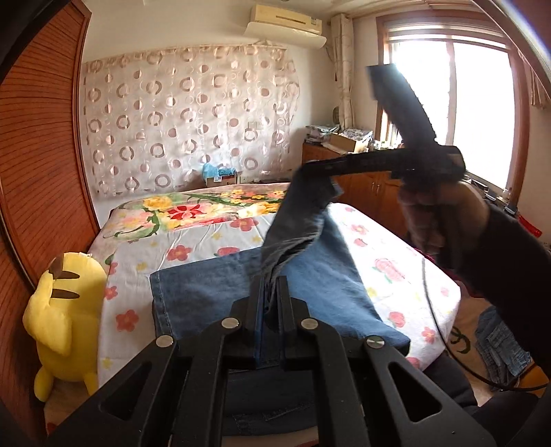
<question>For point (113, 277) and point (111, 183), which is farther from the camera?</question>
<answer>Point (111, 183)</answer>
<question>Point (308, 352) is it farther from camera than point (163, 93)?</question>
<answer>No</answer>
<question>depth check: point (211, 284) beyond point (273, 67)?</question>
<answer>No</answer>
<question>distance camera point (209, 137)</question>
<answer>1.81 m</answer>
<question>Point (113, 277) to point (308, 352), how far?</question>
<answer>0.40 m</answer>
